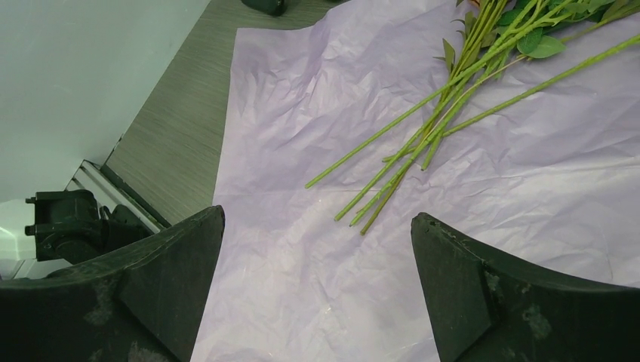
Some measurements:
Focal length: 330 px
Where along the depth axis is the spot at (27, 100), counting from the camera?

Roughly 595mm

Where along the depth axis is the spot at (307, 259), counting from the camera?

Roughly 385mm

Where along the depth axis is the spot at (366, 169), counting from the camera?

Roughly 391mm

